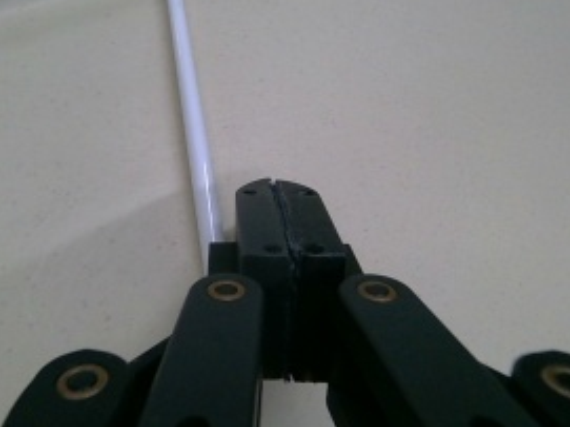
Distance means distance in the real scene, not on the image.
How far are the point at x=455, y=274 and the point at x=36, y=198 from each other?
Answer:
11.0 cm.
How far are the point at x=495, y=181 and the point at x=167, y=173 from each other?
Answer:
10.2 cm.
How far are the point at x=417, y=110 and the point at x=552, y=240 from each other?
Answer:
5.7 cm.
